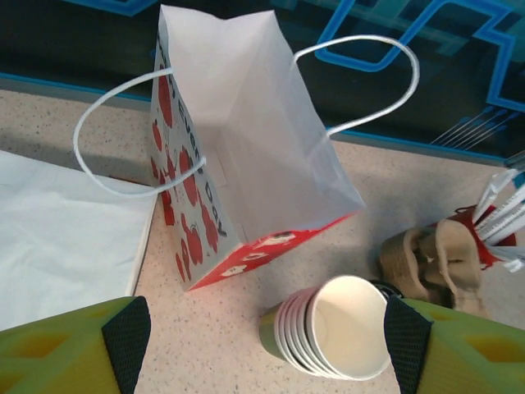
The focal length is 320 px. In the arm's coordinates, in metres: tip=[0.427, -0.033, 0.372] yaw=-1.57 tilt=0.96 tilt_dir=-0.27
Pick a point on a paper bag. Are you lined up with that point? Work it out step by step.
Paper bag: at (272, 186)
Spot straight below the gripper: (169, 336)
Offset right in the image ≈ 0.091 m
Offset up in the image ≈ 0.167 m
Image right, in the arm's axes = (cos(yaw), sin(yaw)) = (cos(-1.57), sin(-1.57)) = (0.001, -1.000)
Image up, in the arm's axes = (-sin(yaw), cos(yaw)) = (1.000, 0.001)
Move = offset right × image right + offset up × image up = 0.091 × (0.001, -1.000) + 0.167 × (1.000, 0.001) = (0.167, -0.091) m
New position = tip + move = (0.427, -0.033) + (0.167, -0.091) = (0.594, -0.124) m
Distance to move = √(0.167² + (-0.091)²) = 0.190 m
Lined up (within 0.02 m)? 0.190 ≥ 0.02, so no
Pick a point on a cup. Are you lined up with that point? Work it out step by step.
Cup: at (345, 312)
Spot straight below the gripper: (169, 336)
Offset right in the image ≈ 0.165 m
Offset up in the image ≈ 0.024 m
Image right, in the arm's axes = (cos(yaw), sin(yaw)) = (cos(-1.57), sin(-1.57)) = (0.001, -1.000)
Image up, in the arm's axes = (-sin(yaw), cos(yaw)) = (1.000, 0.001)
Move = offset right × image right + offset up × image up = 0.165 × (0.001, -1.000) + 0.024 × (1.000, 0.001) = (0.024, -0.165) m
New position = tip + move = (0.427, -0.033) + (0.024, -0.165) = (0.451, -0.198) m
Distance to move = √(0.024² + (-0.165)²) = 0.167 m
Lined up (within 0.02 m)? 0.167 ≥ 0.02, so no
